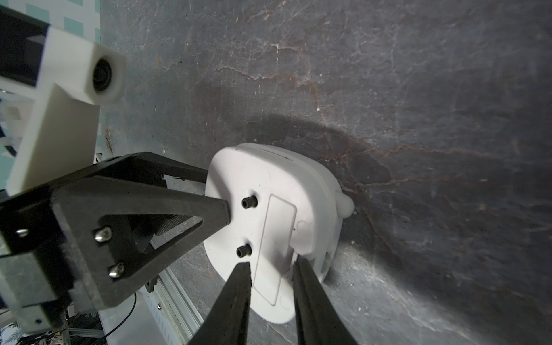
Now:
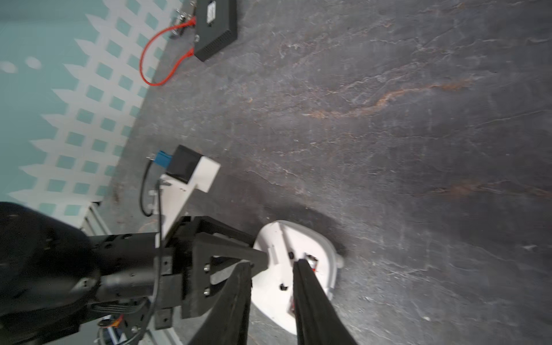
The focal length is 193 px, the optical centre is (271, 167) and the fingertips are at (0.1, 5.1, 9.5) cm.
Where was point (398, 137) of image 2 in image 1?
out of view
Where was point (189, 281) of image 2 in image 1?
[70, 261]
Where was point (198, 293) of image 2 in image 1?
[94, 276]
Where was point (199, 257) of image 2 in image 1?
[73, 221]
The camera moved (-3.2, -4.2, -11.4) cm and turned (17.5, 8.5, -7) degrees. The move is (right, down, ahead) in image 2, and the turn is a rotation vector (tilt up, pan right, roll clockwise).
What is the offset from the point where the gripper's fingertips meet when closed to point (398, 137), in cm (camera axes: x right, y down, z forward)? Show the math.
Match in image 1: out of view, so can't triangulate
Estimated depth: about 21.6 cm
Right of the camera: about 14.2 cm
Down from the camera: about -3.1 cm
Offset = (right, down, depth) - fingertips = (14.2, -3.1, 21.6) - (0.1, 5.1, 9.5) = (14.1, -8.2, 12.1) cm
If I closed now, would that point be between the fingertips? no
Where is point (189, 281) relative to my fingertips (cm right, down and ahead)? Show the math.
Match in image 1: (70, 261)
Lens distortion: small
With the camera's turn undone = (70, 261) rotated by (-17.5, -8.5, 7) degrees = (-89, 343)
Parallax in x = -89 - 189 = -278 px
Pixels from centre = -89 - 271 = -360 px
Depth = (focal length * move right - pixels from centre * move ahead) / parallax = (193 * (-3.2) - (-360) * (-11.4)) / (-278) = (-617.6 - 4104) / (-278) = -4721.6 / (-278) = 17.0 cm
Right of the camera: about -7.2 cm
Down from the camera: about 9.4 cm
Offset = (right, down, depth) - fingertips = (-7.2, 9.4, 17.0) - (0.1, 5.1, 9.5) = (-7.3, 4.3, 7.5) cm
If I closed now, would that point be between the fingertips? no
